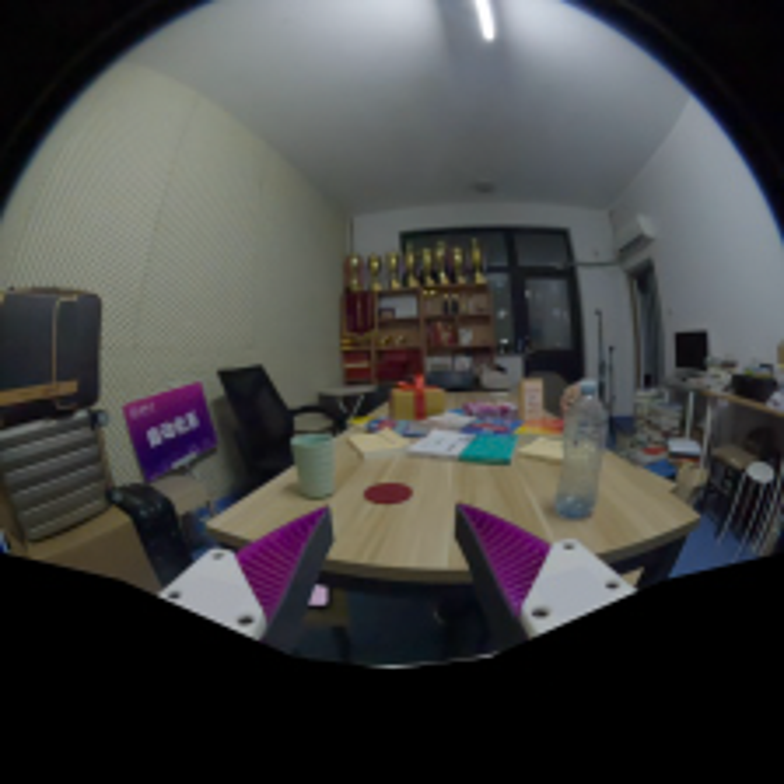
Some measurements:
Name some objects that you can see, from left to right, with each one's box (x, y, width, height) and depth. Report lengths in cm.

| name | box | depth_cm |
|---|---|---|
| purple sign | [122, 382, 95, 101] | 135.3 |
| black office chair | [217, 364, 129, 122] | 172.0 |
| light green cup | [290, 434, 46, 66] | 52.3 |
| dark red round coaster | [364, 483, 49, 21] | 57.2 |
| yellow gift box | [388, 378, 60, 42] | 117.2 |
| teal book | [458, 434, 60, 32] | 74.4 |
| clear plastic bottle | [556, 378, 53, 140] | 37.2 |

